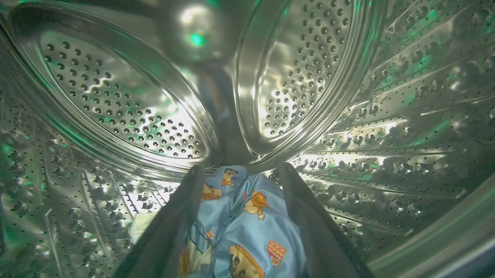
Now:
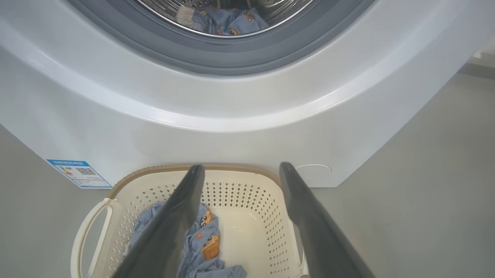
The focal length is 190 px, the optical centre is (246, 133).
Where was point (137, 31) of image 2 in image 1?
out of view
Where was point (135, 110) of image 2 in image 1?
out of view
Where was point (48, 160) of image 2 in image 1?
out of view
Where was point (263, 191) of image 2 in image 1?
out of view
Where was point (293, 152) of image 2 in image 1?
out of view
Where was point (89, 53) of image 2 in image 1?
out of view
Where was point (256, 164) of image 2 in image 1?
out of view
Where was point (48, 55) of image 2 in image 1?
out of view
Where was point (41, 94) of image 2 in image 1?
out of view
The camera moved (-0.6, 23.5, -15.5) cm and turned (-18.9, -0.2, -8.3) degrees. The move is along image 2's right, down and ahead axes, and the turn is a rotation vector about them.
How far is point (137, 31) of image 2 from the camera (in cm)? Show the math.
Same point in image 1: out of view, so can't triangulate
Depth ≈ 19.8 cm
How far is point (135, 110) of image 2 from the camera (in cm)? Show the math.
Same point in image 1: out of view, so can't triangulate
Depth ≈ 24.2 cm
